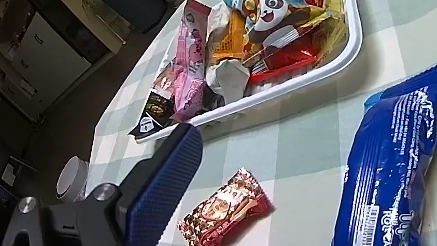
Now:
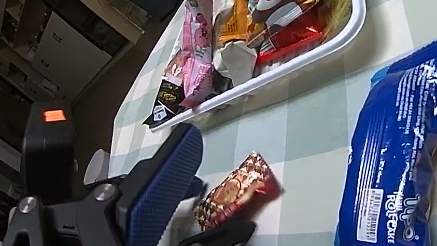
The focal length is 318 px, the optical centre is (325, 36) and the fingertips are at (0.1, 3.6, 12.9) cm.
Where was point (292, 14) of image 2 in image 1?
[289, 36]
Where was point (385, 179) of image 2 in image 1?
[381, 196]
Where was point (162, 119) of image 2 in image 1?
[149, 131]
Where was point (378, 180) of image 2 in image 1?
[374, 198]
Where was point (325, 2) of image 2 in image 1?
[321, 28]
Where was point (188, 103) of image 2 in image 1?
[179, 116]
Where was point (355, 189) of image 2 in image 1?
[351, 206]
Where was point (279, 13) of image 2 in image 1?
[276, 35]
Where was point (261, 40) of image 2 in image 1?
[256, 60]
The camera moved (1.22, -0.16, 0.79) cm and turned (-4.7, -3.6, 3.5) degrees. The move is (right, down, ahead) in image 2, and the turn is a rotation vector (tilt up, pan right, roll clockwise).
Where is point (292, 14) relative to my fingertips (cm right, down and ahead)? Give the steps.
Match in image 1: (289, 36)
Lens distortion: small
Corrected for the turn = (289, 36) rotated by (4.7, 3.6, -3.5) degrees = (308, 12)
Shift in x = 308 - 292 = 16 px
Pixels from centre = 308 - 325 = -17 px
Depth = (focal length * move right - pixels from centre * move ahead) / shift = (318 * 1.22 - (-17) * 0.79) / 16 = (387.96 - (-13.43)) / 16 = 401.39 / 16 = 25.1 cm
Right of the camera = (x - centre x) * depth / focal length = (292 - 325) * 25.1 / 318 = -2.6 cm
Down from the camera = (y - centre y) * depth / focal length = (14 - 36) * 25.1 / 318 = -1.7 cm
From the fingertips = (right, down, depth) - fingertips = (-2.6, -1.7, 25.1) - (0.1, 3.6, 12.9) = (-2.7, -5.3, 12.2) cm
Would closing now pinch that exact spot? no
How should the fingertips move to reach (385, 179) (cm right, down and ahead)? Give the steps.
Match in image 1: (381, 196)
Lens distortion: too large to triangulate
Depth ~ 12.7 cm
Right of the camera ~ 2.7 cm
Down from the camera ~ 6.2 cm
From the fingertips = (right, down, depth) - fingertips = (2.7, 6.2, 12.7) - (0.1, 3.6, 12.9) = (2.6, 2.6, -0.2) cm
Would closing now pinch that exact spot? no
